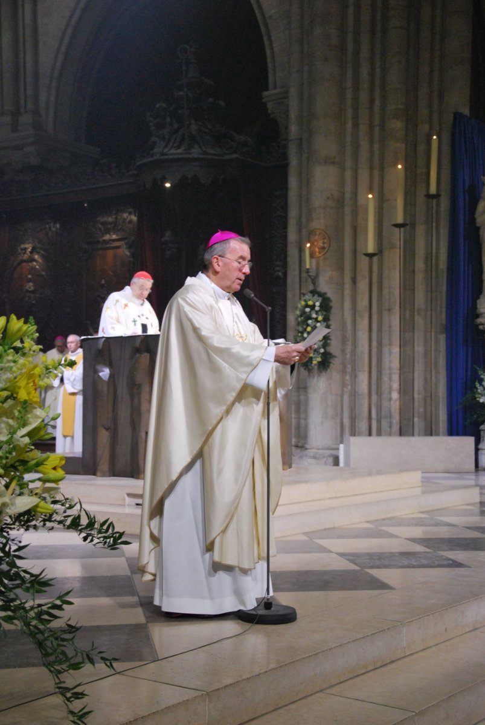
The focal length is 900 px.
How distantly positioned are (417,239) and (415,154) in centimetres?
114

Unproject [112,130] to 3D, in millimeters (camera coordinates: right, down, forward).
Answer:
(-2287, -4079, 15789)

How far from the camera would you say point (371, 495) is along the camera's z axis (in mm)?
7172

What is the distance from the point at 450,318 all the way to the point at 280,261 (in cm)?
244

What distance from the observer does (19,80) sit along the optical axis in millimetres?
15078

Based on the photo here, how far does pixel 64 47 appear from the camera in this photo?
14.9 meters

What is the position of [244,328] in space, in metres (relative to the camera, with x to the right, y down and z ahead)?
(0.01, -0.16, 4.20)

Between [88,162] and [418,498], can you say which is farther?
[88,162]

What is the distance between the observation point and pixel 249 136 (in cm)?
1291

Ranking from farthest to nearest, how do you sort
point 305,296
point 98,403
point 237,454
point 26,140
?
point 26,140 → point 305,296 → point 98,403 → point 237,454

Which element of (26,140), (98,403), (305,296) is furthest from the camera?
(26,140)

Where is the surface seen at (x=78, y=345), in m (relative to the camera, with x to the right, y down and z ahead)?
(-1.86, -0.19, 10.16)

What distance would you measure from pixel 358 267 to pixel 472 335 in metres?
1.77

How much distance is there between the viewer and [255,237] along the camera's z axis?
41.3 ft

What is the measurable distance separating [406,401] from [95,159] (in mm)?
7033

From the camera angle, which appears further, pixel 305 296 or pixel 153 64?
pixel 153 64

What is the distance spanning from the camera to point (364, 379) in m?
11.8

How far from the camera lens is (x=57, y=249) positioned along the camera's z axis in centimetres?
1471

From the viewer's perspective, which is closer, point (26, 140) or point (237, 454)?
point (237, 454)

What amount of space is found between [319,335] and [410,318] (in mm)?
8728

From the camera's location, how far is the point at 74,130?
1530cm

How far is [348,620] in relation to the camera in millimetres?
3711

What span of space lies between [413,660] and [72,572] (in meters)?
1.91
